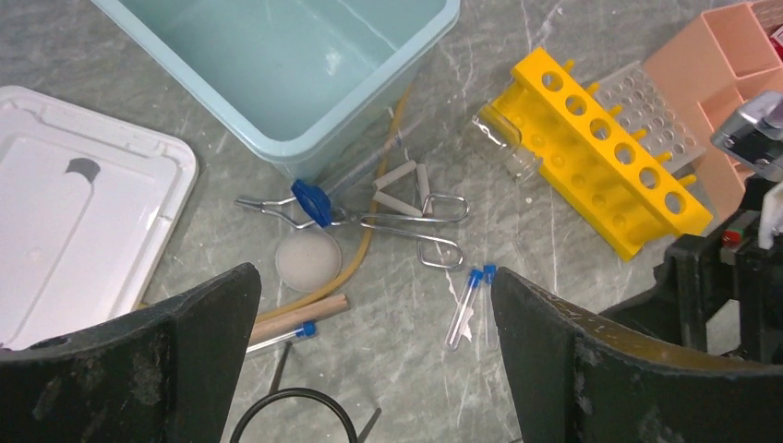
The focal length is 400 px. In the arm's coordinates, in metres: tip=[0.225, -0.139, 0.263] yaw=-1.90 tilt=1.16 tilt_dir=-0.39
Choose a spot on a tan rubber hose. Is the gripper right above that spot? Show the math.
Tan rubber hose: pixel (360, 249)
Where the gripper would land: (348, 308)
Error right in the image ≈ 0.009 m
Error up in the image ≈ 0.059 m
Image right, in the arm's axes = (cos(yaw), sin(yaw)) = (cos(-1.90), sin(-1.90)) = (-0.323, -0.946)
Image up, in the arm's axes = (-sin(yaw), cos(yaw)) = (0.946, -0.323)
Move = error right × image right + error up × image up = 0.009 × (-0.323, -0.946) + 0.059 × (0.946, -0.323) = (0.053, -0.028) m
Goal = tip + move = (0.225, -0.139) + (0.053, -0.028) = (0.278, -0.167) m
Length of the move = √(0.053² + (-0.028)²) = 0.060 m
Lined up (within 0.02 m)? 0.060 ≥ 0.02, so no
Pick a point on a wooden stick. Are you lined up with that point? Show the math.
Wooden stick: pixel (300, 313)
Where the gripper would land: (348, 308)
Error right in the image ≈ -0.046 m
Error up in the image ≈ -0.005 m
Image right, in the arm's axes = (cos(yaw), sin(yaw)) = (cos(-1.90), sin(-1.90)) = (-0.323, -0.946)
Image up, in the arm's axes = (-sin(yaw), cos(yaw)) = (0.946, -0.323)
Move = error right × image right + error up × image up = -0.046 × (-0.323, -0.946) + (-0.005) × (0.946, -0.323) = (0.010, 0.045) m
Goal = tip + move = (0.225, -0.139) + (0.010, 0.045) = (0.235, -0.094) m
Length of the move = √(0.010² + 0.045²) = 0.046 m
Lined up (within 0.02 m)? 0.046 ≥ 0.02, so no
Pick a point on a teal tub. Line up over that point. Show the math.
Teal tub: pixel (319, 92)
Where the gripper would land: (348, 308)
Error right in the image ≈ -0.043 m
Error up in the image ≈ 0.234 m
Image right, in the arm's axes = (cos(yaw), sin(yaw)) = (cos(-1.90), sin(-1.90)) = (-0.323, -0.946)
Image up, in the arm's axes = (-sin(yaw), cos(yaw)) = (0.946, -0.323)
Move = error right × image right + error up × image up = -0.043 × (-0.323, -0.946) + 0.234 × (0.946, -0.323) = (0.235, -0.035) m
Goal = tip + move = (0.225, -0.139) + (0.235, -0.035) = (0.460, -0.174) m
Length of the move = √(0.235² + (-0.035)²) = 0.238 m
Lined up already (within 0.02 m)? 0.238 ≥ 0.02, so no
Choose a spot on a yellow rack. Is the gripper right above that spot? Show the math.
Yellow rack: pixel (600, 152)
Where the gripper would land: (348, 308)
Error right in the image ≈ 0.222 m
Error up in the image ≈ 0.139 m
Image right, in the arm's axes = (cos(yaw), sin(yaw)) = (cos(-1.90), sin(-1.90)) = (-0.323, -0.946)
Image up, in the arm's axes = (-sin(yaw), cos(yaw)) = (0.946, -0.323)
Move = error right × image right + error up × image up = 0.222 × (-0.323, -0.946) + 0.139 × (0.946, -0.323) = (0.060, -0.255) m
Goal = tip + move = (0.225, -0.139) + (0.060, -0.255) = (0.285, -0.394) m
Length of the move = √(0.060² + (-0.255)²) = 0.262 m
Lined up (within 0.02 m)? 0.262 ≥ 0.02, so no
